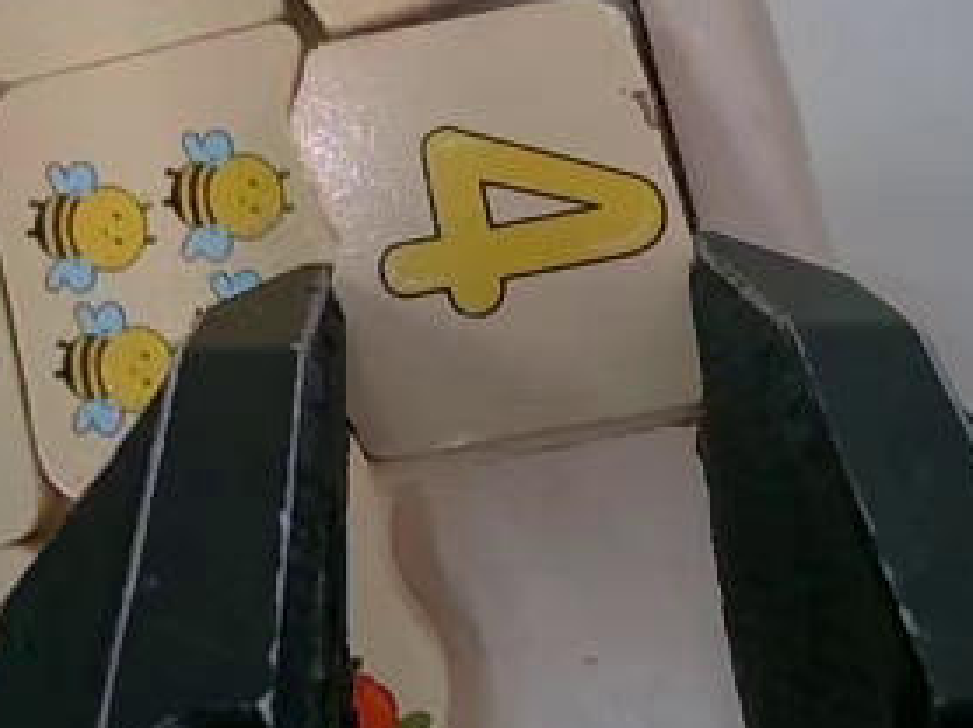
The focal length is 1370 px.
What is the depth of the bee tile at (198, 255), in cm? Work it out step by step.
Physical span ~ 2.7 cm
Edges: (8, 292), (328, 231)
Apparent span = sqrt((328 - 8)**2 + (292 - 231)**2) = 326 px
Distance from the camera = focal length * physical span / apparent span = 1370 * 2.7 / 326 = 11.3 cm
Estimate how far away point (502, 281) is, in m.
0.103
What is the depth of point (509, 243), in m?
0.104
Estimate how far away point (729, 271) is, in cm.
9.4
